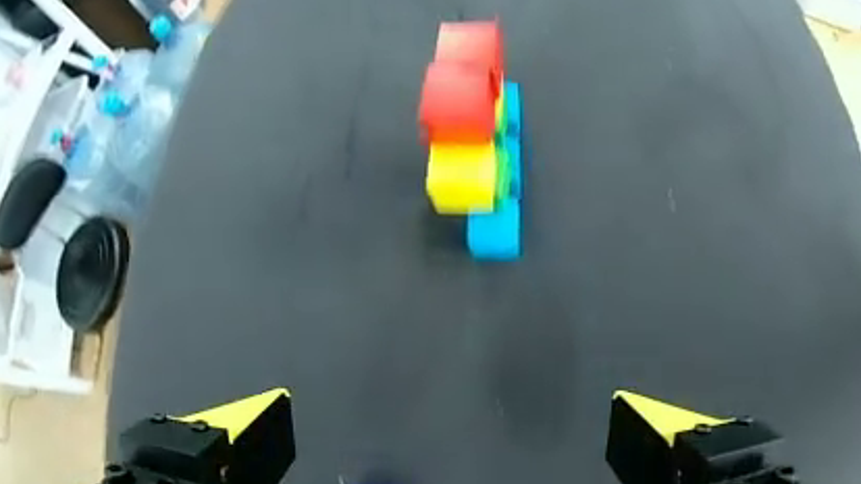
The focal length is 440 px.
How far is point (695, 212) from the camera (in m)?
0.276
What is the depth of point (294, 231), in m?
0.317
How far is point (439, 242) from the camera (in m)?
0.297
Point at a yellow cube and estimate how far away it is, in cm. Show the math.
Location: (462, 171)
Opposite edges: (427, 178), (496, 178)
Span in pixels = 496 - 427 = 69 px
Physical span: about 3.3 cm
Distance from the camera = focal length * physical span / span in pixels = 440 * 3.3 / 69 = 21.0 cm
